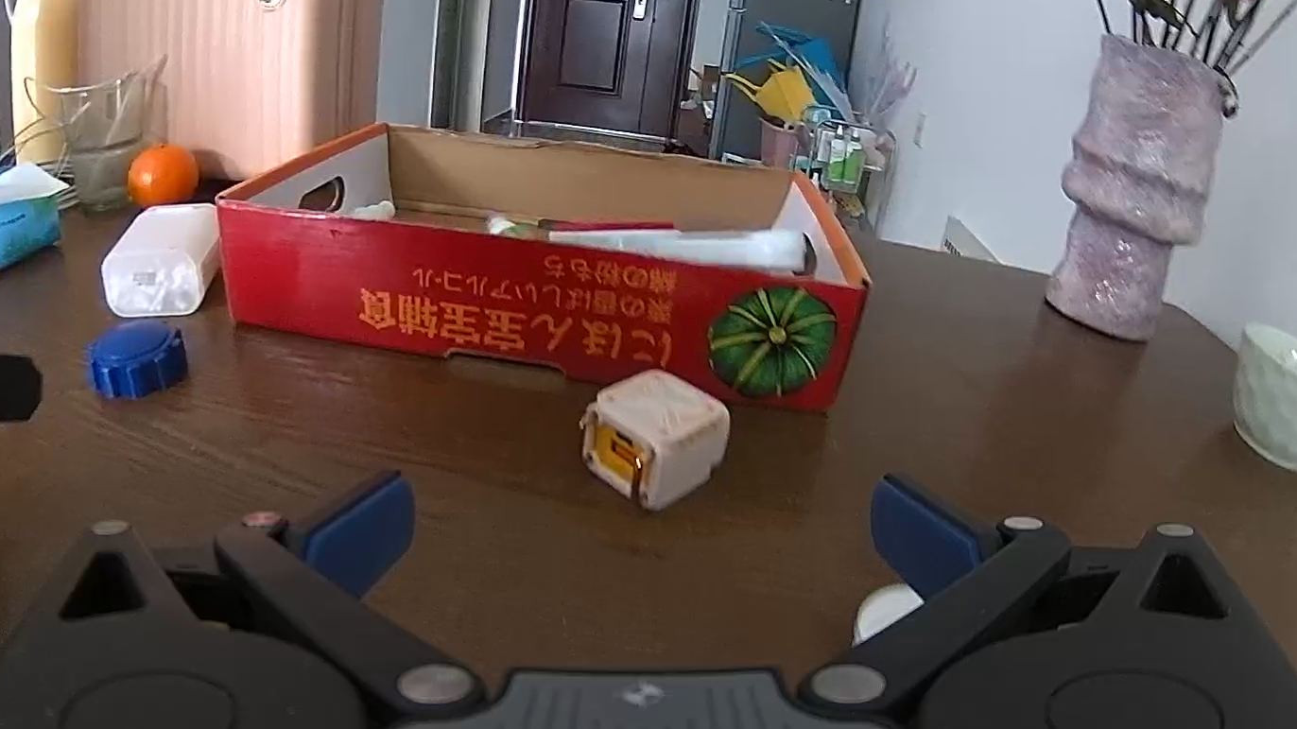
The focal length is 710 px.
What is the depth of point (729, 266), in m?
0.299
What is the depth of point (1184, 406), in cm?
39.5
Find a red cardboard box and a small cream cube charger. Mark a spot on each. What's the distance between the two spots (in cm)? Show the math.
Red cardboard box: at (540, 302), depth ≈ 31.9 cm
Small cream cube charger: at (658, 439), depth ≈ 25.0 cm
Difference across the image ≈ 7.3 cm
Depth difference = 31.9 - 25.0 = 6.9 cm
Total distance = sqrt(difference across the image^2 + depth difference^2) = sqrt(7.3^2 + 6.9^2) = 10.0 cm
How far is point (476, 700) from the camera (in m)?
0.054
